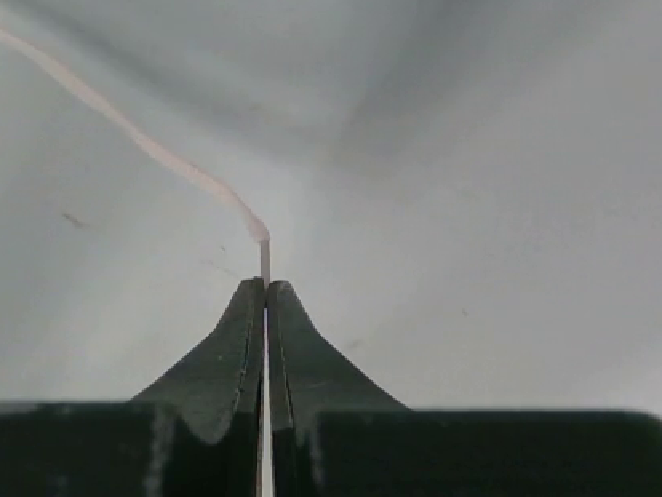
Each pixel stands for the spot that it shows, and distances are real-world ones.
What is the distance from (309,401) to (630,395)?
19.6 centimetres

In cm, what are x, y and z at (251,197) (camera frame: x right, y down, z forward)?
(-2.4, -1.6, 19.0)

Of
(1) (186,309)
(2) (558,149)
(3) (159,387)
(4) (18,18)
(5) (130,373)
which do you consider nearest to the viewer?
(3) (159,387)

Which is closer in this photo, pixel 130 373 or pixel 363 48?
pixel 363 48

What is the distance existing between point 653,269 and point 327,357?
0.15m

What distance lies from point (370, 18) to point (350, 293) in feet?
0.30

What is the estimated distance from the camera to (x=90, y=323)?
22.3 centimetres

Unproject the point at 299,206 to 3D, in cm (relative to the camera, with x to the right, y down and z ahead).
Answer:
(-1.0, -1.3, 19.2)

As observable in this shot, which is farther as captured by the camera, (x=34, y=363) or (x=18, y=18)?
(x=34, y=363)

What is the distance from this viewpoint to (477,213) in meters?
0.19

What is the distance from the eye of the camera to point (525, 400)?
0.24 m

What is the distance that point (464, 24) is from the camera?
0.523ft

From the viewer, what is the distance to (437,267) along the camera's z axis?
0.671 ft

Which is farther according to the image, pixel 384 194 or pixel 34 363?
pixel 34 363

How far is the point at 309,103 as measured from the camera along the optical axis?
0.17 m

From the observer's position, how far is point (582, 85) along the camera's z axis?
0.17 metres

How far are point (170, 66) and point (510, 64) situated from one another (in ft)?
0.30

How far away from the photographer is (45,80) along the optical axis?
16.8cm

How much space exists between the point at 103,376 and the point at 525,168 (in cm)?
17.1

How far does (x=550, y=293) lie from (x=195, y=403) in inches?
6.26

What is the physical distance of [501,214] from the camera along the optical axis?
192mm

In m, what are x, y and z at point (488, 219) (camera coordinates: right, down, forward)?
(0.047, -0.009, 0.194)

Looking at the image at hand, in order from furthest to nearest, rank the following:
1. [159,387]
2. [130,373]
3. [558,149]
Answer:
1. [130,373]
2. [558,149]
3. [159,387]
